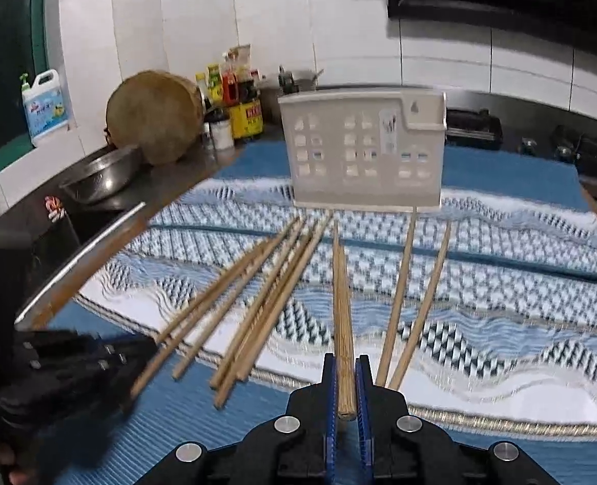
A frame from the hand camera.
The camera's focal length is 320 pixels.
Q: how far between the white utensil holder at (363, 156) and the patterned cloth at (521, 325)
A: 24.6 cm
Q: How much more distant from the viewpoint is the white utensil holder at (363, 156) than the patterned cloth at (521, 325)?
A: 15.3 cm
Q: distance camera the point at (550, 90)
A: 78.1 cm
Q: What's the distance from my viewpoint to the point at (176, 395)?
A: 20.4 cm
